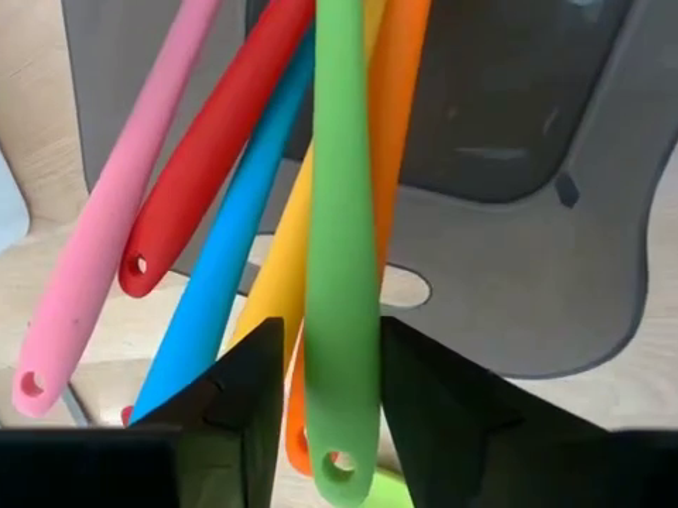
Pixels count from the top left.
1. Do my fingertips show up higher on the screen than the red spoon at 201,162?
No.
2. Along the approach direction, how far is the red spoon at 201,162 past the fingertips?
Around 3.0 cm to go.
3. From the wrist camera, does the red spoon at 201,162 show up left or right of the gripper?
From what I can see, left.
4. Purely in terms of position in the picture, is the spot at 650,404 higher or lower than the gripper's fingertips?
The spot at 650,404 is lower in the picture.
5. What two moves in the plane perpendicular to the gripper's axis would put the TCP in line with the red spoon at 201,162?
You'd move 3.3 cm to the left and 3.6 cm up.
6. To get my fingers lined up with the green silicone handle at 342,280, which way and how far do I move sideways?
From here, 0.2 cm to the right.
